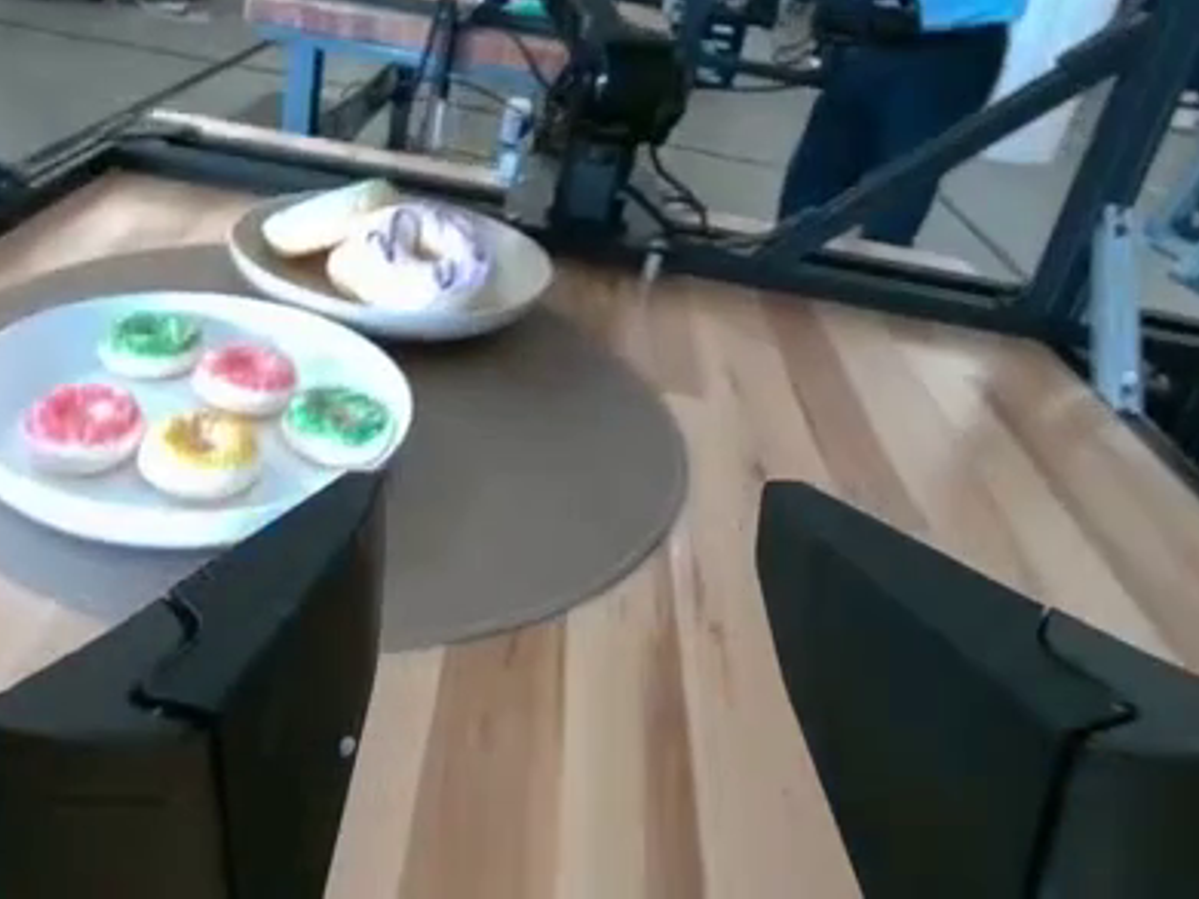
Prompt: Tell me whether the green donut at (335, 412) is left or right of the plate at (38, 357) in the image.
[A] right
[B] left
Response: A

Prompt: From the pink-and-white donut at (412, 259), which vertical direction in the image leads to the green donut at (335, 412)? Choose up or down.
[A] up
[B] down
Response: B

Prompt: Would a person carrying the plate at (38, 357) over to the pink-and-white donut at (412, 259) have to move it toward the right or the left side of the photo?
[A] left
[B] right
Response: B

